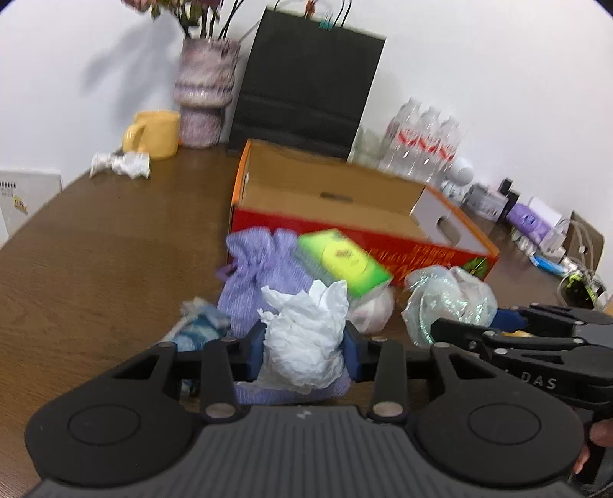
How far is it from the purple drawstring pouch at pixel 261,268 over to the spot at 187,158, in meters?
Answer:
About 0.394 meters
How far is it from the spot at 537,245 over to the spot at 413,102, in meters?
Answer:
About 0.495 meters
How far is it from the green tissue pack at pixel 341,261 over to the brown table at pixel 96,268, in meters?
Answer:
About 0.229 meters
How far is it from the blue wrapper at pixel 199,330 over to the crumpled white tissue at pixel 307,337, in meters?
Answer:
About 0.087 meters
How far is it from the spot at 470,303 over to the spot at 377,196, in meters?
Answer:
About 0.338 meters
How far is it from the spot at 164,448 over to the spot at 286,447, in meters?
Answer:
About 0.025 meters
